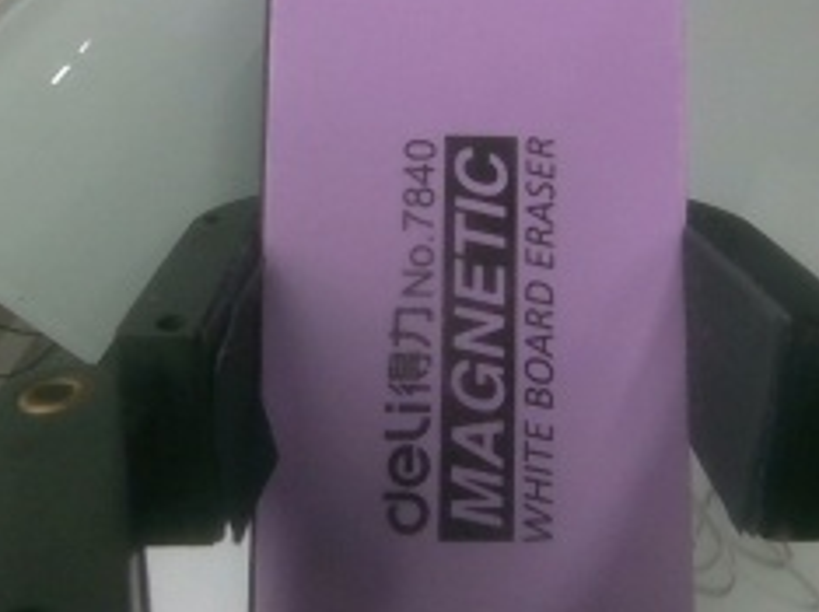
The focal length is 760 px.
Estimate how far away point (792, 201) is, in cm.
19.8
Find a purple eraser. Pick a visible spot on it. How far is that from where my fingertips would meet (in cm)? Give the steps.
Where the fingertips would meet: at (453, 257), depth ≈ 11.4 cm
Purple eraser: at (474, 501), depth ≈ 8.5 cm
Ahead = object depth - fingertip depth = 8.5 - 11.4 = -2.9 cm
Right of the fingertips ≈ 0.0 cm
Down from the fingertips ≈ 2.6 cm
Straight-line distance = sqrt(ahead^2 + right^2 + down^2) = sqrt((-2.9)^2 + 0.0^2 + 2.6^2) = 3.9 cm
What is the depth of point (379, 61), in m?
0.088
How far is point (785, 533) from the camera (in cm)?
7.5
